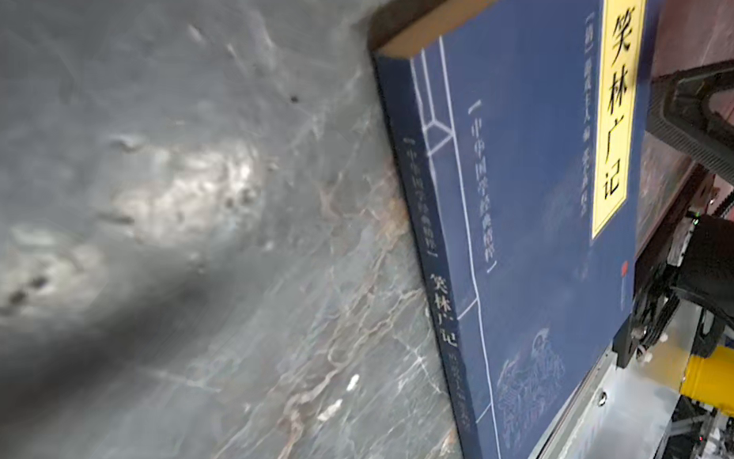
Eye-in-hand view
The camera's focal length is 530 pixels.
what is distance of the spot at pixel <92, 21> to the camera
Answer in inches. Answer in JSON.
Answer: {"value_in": 2.9}
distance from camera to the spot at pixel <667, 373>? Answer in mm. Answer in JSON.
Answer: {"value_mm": 591}
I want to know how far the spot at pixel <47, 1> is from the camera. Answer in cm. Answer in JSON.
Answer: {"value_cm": 7.1}
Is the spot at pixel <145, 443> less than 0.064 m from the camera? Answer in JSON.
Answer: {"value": false}
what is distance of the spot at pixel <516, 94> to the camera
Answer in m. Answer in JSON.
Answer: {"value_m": 0.134}
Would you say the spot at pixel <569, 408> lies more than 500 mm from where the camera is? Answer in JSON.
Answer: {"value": false}
